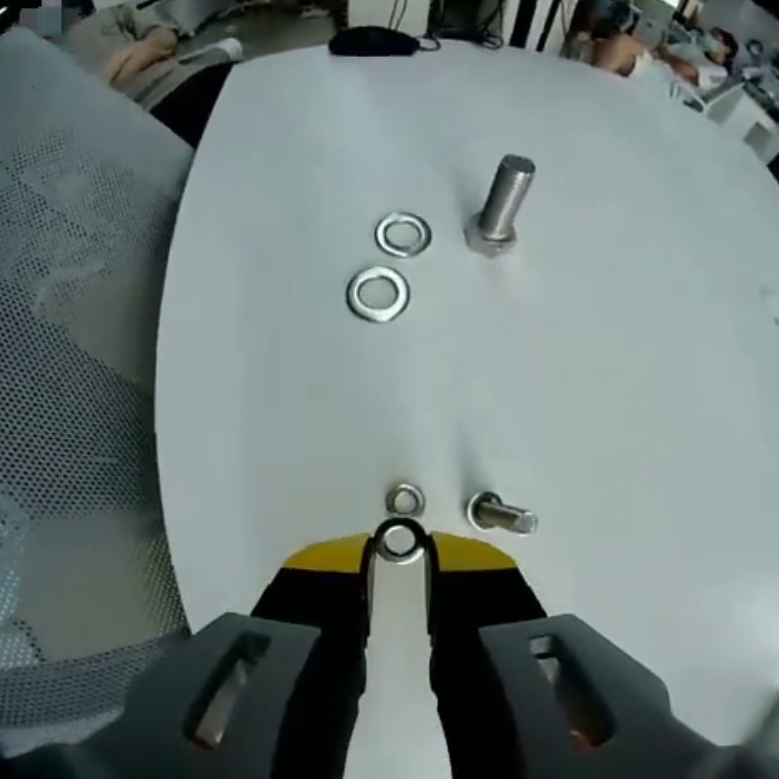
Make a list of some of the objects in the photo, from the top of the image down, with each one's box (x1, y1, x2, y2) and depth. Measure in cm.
- metal bolt: [466, 155, 536, 256], 19.8 cm
- metal bolt: [466, 491, 538, 534], 15.4 cm

